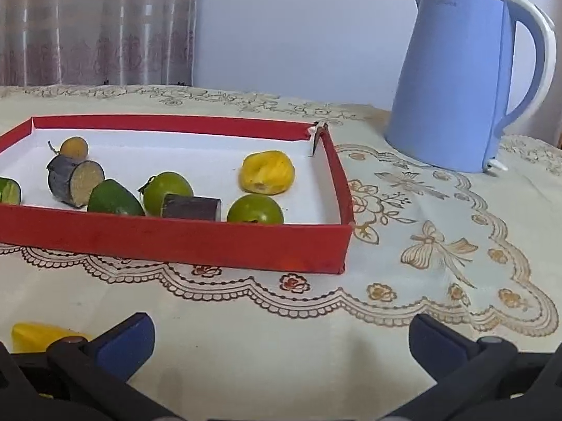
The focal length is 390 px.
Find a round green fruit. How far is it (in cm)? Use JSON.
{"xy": [254, 208], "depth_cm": 23.2}
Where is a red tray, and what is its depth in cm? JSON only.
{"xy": [314, 245], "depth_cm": 22.0}
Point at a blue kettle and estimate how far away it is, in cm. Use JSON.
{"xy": [450, 116], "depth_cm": 41.5}
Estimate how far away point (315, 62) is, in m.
1.171
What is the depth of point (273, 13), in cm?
114.7
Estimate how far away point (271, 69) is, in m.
1.243
